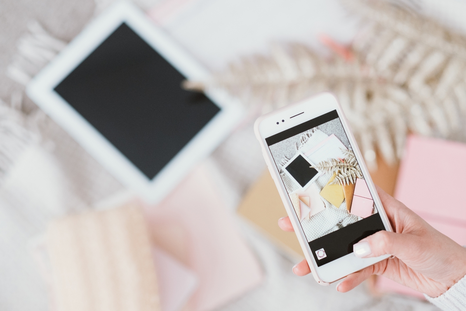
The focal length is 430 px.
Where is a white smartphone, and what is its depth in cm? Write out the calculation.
Position in the image: (323, 183)
Edge pixels: (296, 103), (351, 273)
Size in pixels = sqrt((351 - 296)^2 + (273 - 103)^2) = 179 px
Physical size ≈ 16.1 cm
Distance = focal length * physical size / size in pixels = 430 * 16.1 / 179 = 38.7 cm
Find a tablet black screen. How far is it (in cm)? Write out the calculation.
Position in the image: (137, 100)
Edge pixels: (86, 58), (186, 143)
Size in pixels = sqrt((186 - 86)^2 + (143 - 58)^2) = 131 px
Physical size ≈ 17.2 cm
Distance = focal length * physical size / size in pixels = 430 * 17.2 / 131 = 56.5 cm
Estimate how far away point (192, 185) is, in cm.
57.8
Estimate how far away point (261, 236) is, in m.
0.568
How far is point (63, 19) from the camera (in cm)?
57.1
